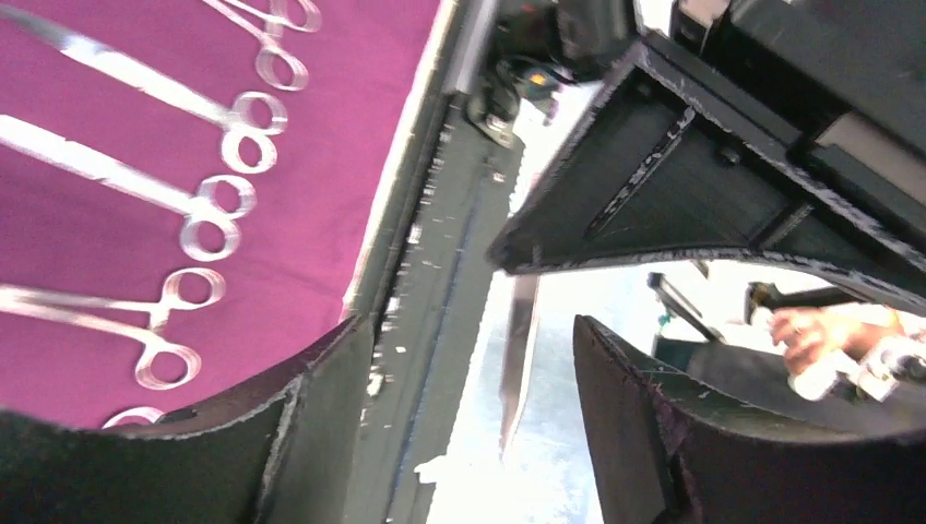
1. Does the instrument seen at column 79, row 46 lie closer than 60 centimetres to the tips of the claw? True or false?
true
